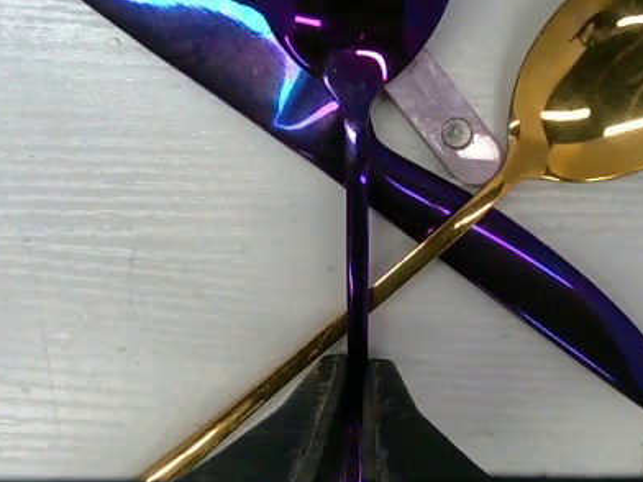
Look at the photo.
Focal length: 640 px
From the viewpoint of this photo, the spot at (156, 102) is 13.6 centimeters away.
The spot at (617, 315) appears at a camera distance of 14.0 centimeters.
The camera sees the spot at (611, 469) at a depth of 15.2 centimeters.
